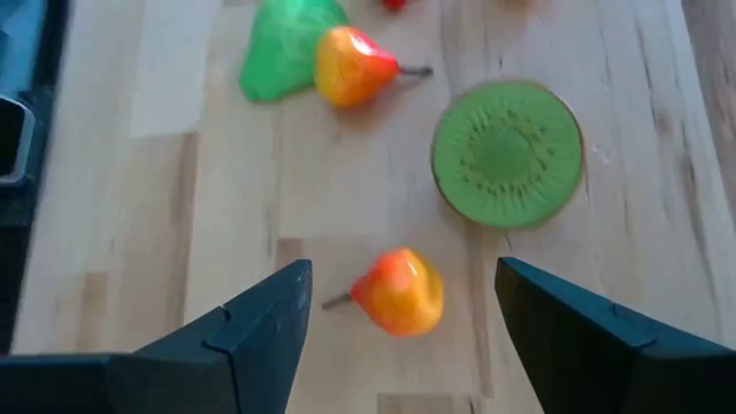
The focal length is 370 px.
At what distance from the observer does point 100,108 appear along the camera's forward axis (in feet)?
0.66

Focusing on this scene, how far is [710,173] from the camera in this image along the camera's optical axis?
0.446 ft

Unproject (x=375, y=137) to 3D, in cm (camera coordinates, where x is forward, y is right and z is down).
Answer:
(16.5, 0.0, -3.1)

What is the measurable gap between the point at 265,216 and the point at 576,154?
0.13 m

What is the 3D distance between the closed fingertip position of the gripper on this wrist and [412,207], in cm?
5.0

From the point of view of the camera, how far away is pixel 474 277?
0.475ft

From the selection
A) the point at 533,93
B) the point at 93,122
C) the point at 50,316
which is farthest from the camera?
the point at 93,122

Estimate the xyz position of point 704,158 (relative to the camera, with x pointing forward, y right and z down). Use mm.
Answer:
(137, 123, -18)

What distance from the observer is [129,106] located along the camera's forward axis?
19.8 centimetres

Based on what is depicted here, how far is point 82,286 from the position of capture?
0.590ft

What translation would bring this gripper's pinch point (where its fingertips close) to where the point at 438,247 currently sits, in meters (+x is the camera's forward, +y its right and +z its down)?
(0.041, 0.015, -0.002)

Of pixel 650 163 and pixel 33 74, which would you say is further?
pixel 33 74

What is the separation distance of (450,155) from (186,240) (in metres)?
0.13

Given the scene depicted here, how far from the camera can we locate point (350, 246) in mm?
157

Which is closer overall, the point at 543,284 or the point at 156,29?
the point at 543,284

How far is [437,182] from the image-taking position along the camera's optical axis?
0.13 m

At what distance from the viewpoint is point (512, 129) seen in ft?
0.40

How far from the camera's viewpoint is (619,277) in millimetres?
135

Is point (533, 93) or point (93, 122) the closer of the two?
point (533, 93)

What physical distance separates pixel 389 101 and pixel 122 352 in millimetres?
171

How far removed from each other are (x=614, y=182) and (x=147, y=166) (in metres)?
0.21

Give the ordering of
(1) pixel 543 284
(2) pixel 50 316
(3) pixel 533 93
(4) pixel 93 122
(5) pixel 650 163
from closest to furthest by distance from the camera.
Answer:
(1) pixel 543 284 → (3) pixel 533 93 → (5) pixel 650 163 → (2) pixel 50 316 → (4) pixel 93 122

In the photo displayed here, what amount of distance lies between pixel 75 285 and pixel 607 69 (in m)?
0.26

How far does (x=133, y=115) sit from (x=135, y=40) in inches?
1.85

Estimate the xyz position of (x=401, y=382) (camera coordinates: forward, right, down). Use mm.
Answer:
(141, 10, 67)

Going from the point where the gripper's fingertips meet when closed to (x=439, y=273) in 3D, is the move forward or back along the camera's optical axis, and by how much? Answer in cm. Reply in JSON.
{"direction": "forward", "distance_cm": 3.8}

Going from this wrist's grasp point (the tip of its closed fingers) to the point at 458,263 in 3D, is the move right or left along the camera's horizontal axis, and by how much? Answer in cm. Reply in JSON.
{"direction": "right", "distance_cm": 2.2}
